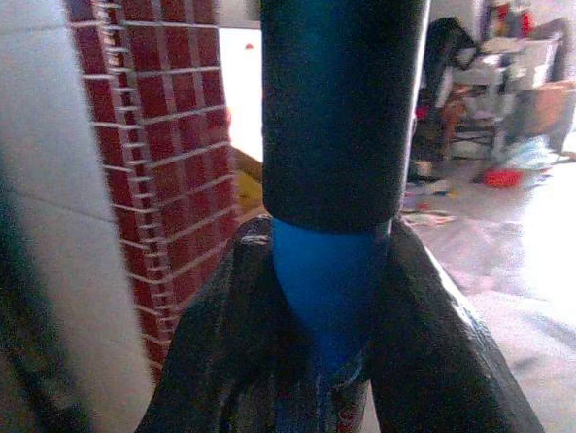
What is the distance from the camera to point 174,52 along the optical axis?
1.511ft

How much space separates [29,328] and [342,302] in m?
1.034

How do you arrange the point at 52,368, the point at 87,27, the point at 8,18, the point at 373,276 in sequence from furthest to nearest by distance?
the point at 52,368 → the point at 8,18 → the point at 87,27 → the point at 373,276

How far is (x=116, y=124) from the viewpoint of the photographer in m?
0.432

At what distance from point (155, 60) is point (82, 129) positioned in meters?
0.134

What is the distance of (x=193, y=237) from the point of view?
21.16 inches

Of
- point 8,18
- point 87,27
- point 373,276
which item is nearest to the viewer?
point 373,276

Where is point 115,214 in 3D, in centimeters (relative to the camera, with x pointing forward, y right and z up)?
(50.0, -21.9, 0.2)

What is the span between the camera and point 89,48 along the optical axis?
41.1 cm

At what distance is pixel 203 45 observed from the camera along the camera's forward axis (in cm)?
49.9

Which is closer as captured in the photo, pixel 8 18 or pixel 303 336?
pixel 303 336

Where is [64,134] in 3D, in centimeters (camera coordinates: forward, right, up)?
(51.6, -29.4, 10.7)

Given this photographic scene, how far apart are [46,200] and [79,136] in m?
0.197

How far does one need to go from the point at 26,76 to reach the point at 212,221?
0.307m

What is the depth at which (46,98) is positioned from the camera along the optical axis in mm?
510

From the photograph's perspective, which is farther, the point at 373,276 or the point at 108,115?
the point at 108,115

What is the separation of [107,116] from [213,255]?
0.238m

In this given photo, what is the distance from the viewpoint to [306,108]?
57 mm

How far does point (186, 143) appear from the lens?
49.9cm

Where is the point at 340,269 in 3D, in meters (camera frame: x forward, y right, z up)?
(0.063, 0.008, -0.008)

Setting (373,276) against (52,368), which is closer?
(373,276)

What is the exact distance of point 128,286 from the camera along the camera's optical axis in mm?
550

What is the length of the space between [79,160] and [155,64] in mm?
175
